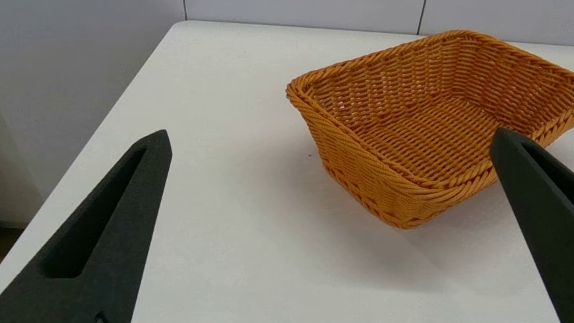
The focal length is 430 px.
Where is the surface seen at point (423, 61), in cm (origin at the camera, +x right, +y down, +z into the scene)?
(16.5, -12.2, 50.8)

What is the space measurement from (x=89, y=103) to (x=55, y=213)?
494mm

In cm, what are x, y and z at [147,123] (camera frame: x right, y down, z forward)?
(-15.4, -4.3, 47.9)

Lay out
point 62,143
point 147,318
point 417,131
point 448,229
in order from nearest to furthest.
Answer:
point 147,318 → point 448,229 → point 417,131 → point 62,143

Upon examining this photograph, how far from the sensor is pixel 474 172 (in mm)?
322

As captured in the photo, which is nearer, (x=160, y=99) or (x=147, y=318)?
(x=147, y=318)

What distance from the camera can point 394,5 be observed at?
2.200 feet

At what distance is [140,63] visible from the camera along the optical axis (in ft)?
2.468

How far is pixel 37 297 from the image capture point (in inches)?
2.75

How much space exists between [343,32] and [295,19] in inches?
3.21

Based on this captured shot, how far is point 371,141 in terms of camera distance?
474mm

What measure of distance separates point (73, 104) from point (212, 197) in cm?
55.6

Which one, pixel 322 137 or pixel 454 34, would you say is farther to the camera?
pixel 454 34

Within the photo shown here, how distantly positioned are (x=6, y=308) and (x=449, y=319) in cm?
31.1

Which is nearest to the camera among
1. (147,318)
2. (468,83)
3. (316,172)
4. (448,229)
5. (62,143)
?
(147,318)

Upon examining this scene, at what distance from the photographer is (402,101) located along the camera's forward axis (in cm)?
51.5

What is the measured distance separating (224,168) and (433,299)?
0.227 metres

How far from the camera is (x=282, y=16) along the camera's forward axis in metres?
0.691

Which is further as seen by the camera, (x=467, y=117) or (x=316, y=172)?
(x=467, y=117)

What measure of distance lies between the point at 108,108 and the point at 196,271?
0.582m

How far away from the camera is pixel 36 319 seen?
6.6cm

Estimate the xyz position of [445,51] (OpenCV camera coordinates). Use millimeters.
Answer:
(198, -138, 521)

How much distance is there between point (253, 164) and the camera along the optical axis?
435mm
